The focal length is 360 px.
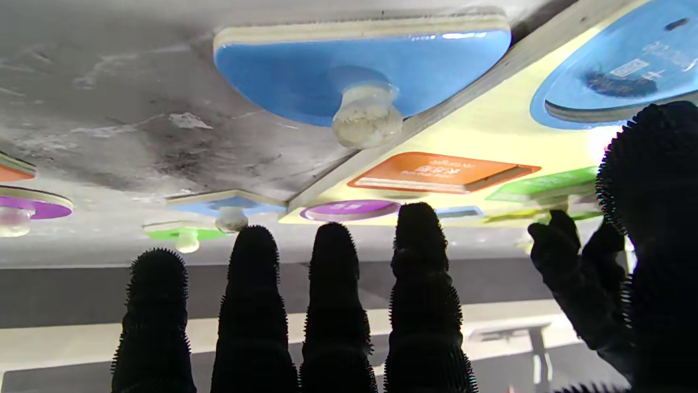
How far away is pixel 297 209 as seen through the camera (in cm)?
16.4

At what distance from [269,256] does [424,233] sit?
0.050 m

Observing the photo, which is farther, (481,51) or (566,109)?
(566,109)

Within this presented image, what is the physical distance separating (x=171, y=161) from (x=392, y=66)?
0.246 ft

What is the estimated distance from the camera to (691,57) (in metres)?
0.069

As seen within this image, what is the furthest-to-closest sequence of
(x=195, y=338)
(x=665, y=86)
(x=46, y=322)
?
(x=195, y=338) > (x=46, y=322) > (x=665, y=86)

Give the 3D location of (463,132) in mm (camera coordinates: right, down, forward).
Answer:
(29, -16, 95)

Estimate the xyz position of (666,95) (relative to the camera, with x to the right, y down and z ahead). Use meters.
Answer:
(0.072, -0.023, 0.084)

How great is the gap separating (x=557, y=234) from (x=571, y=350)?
2.797 feet

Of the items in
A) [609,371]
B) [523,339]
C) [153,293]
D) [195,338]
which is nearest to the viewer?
[153,293]

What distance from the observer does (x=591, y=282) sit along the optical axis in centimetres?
18.4

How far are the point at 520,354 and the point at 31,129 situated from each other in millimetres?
869

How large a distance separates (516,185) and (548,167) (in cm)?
2.5

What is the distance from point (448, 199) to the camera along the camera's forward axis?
0.552ft

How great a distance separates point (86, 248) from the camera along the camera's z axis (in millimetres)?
265

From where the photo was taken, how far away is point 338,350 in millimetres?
99

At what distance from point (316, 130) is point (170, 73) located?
0.129 feet

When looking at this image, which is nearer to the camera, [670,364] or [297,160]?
[670,364]

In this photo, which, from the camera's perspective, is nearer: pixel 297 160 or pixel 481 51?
pixel 481 51

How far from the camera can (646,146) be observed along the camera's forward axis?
0.213 feet

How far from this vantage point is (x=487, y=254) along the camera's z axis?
2.373 feet

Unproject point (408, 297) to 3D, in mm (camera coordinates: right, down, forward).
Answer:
(17, 29, 106)

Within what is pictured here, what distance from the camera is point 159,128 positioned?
0.086 metres
